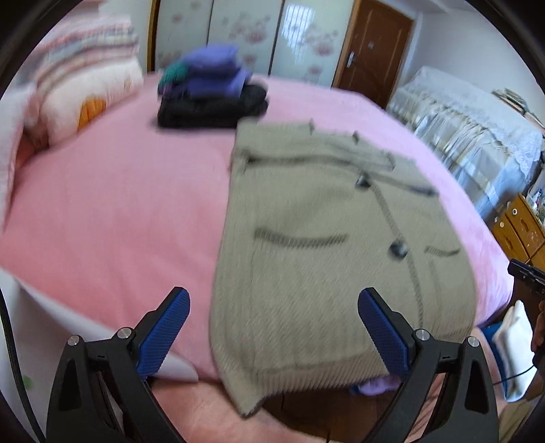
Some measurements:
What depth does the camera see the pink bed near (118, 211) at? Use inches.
10.5 inches.
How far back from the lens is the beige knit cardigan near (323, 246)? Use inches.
Around 10.9 inches.
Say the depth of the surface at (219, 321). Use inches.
I'd say 8.1 inches.
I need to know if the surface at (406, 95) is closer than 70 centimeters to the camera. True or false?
False
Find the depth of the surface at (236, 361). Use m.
Roughly 0.188 meters from the viewpoint.
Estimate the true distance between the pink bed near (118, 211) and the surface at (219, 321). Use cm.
Roughly 23.2 centimeters in a straight line.
